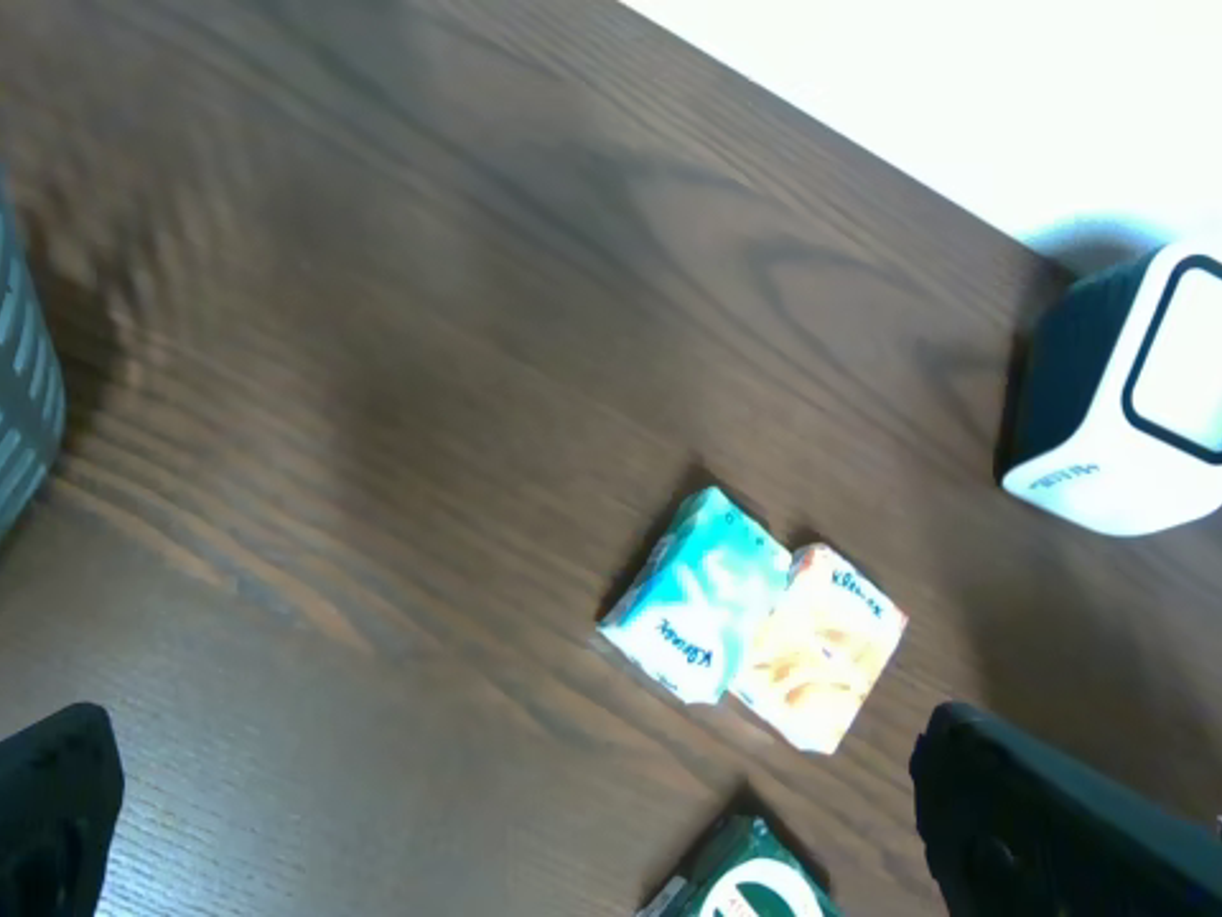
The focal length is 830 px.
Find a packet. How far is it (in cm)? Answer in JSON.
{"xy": [703, 589], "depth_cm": 33.2}
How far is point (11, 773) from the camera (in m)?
0.079
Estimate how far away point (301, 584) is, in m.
0.324
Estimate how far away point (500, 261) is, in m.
0.380
